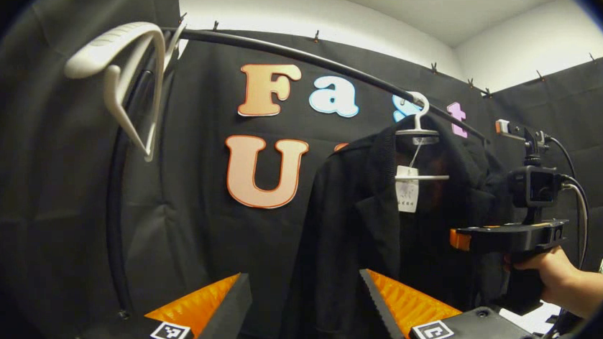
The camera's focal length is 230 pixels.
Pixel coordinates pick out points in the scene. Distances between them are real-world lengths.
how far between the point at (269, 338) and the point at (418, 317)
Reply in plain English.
Straight-line distance, the point at (269, 338) to the point at (418, 317): 112.2 centimeters.
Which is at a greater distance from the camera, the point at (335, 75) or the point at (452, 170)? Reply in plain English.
Of the point at (335, 75) and the point at (452, 170), the one with the larger depth is the point at (335, 75).
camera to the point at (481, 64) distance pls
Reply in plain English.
The depth of the point at (481, 64) is 146.8 centimeters.
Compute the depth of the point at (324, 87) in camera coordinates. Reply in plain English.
The depth at the point at (324, 87) is 101.0 centimeters.
